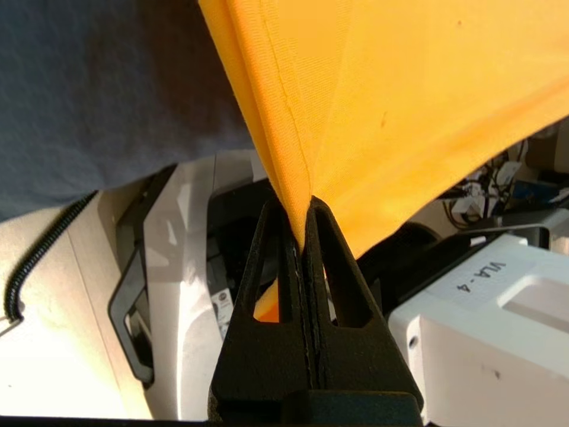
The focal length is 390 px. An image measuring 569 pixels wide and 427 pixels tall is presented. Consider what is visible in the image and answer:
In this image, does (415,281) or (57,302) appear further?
(57,302)

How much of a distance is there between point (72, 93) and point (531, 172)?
160.2 cm

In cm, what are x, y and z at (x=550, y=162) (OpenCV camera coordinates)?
(90.6, -17.5, 137.1)

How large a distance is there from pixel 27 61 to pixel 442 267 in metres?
0.367

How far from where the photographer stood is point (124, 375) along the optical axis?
0.792m

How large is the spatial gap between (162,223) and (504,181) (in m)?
1.230

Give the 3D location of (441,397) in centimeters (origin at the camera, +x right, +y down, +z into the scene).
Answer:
(13.5, 15.9, 33.8)

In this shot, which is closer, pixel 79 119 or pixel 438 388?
pixel 79 119

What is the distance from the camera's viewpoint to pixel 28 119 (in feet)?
0.431

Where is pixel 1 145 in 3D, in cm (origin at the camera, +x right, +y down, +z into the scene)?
(-10.4, -2.5, 13.4)

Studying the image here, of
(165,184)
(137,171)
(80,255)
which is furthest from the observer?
(80,255)

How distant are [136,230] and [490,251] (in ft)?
1.357

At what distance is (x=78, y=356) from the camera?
0.716 meters

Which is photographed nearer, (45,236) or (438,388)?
(438,388)

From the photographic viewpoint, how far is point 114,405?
0.795 metres

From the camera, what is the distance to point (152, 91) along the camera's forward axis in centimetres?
15.2

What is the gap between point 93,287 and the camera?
27.38 inches

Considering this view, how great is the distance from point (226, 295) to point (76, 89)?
519mm

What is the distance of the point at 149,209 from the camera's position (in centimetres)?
49.2

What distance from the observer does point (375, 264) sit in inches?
17.05

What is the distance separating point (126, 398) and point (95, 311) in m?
0.240

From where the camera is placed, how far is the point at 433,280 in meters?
0.369

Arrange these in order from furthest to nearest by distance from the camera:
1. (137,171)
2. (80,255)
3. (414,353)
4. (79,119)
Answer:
(80,255)
(414,353)
(137,171)
(79,119)
